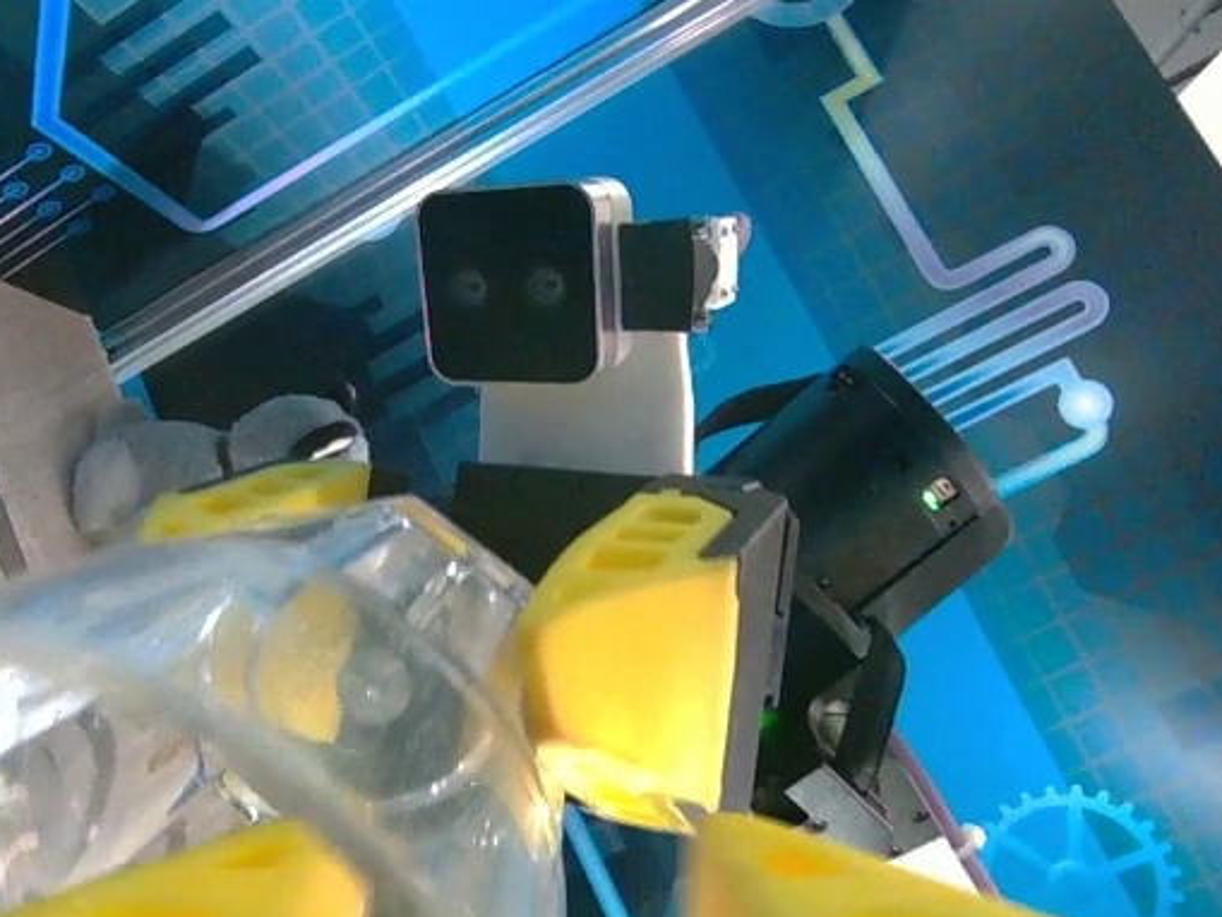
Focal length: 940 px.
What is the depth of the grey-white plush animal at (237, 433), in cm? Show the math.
Actual size ≈ 21.3 cm
Opposite edges: (74, 486), (334, 403)
Size in pixels = √((334 - 74)² + (486 - 403)²) = 273 px
Depth = focal length × actual size / size in pixels = 940 × 21.3 / 273 = 73.3 cm
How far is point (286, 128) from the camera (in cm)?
77.7
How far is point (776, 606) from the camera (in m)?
0.151
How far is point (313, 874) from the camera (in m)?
0.075
